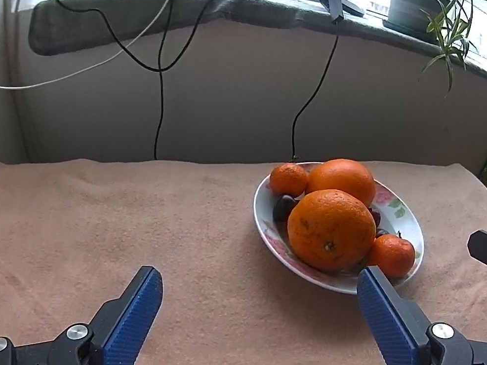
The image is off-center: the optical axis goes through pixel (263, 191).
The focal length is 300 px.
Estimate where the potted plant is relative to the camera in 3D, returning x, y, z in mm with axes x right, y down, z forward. 350, -367, 466
